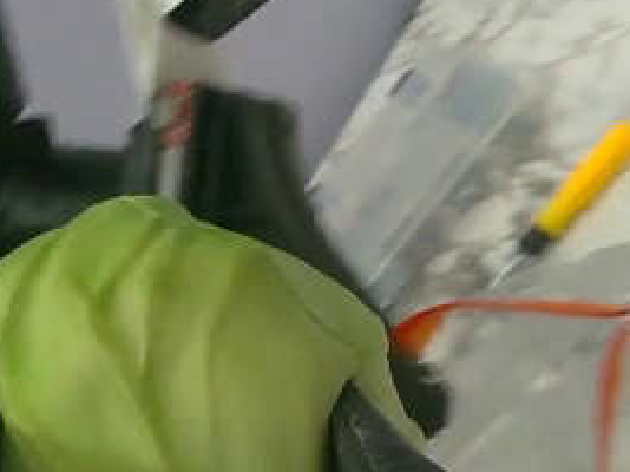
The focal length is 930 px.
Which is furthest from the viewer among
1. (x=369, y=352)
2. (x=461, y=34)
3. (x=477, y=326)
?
(x=461, y=34)

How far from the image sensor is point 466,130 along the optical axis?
0.678 m

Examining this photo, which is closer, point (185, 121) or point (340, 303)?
point (340, 303)

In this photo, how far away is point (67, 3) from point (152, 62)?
0.569 m

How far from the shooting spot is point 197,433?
11.0 cm

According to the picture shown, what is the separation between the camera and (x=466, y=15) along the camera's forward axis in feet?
2.740

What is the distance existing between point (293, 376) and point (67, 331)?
0.030 m

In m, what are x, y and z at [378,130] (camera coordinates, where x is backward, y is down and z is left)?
(-0.754, -0.083, -0.049)

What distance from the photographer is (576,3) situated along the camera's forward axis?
0.719 metres

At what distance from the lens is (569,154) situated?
62.9 cm

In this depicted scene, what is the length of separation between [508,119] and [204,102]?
15.62 inches

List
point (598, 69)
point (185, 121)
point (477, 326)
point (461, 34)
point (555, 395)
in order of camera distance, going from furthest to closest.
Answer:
point (461, 34)
point (598, 69)
point (477, 326)
point (555, 395)
point (185, 121)

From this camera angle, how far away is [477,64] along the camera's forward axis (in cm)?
70.3

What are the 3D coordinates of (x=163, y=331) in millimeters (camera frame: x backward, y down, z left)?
(-116, 12, 19)

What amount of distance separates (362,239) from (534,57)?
0.613 feet

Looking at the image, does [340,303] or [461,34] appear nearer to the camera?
[340,303]

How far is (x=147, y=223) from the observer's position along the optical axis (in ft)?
0.434

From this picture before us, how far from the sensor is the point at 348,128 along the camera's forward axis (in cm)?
89.5

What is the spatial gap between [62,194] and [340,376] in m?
0.203

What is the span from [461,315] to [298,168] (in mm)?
326

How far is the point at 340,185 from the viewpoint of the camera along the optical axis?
30.06 inches

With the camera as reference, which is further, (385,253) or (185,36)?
(385,253)

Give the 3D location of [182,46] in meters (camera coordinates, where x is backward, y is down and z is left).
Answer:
(-0.297, -0.061, 0.043)
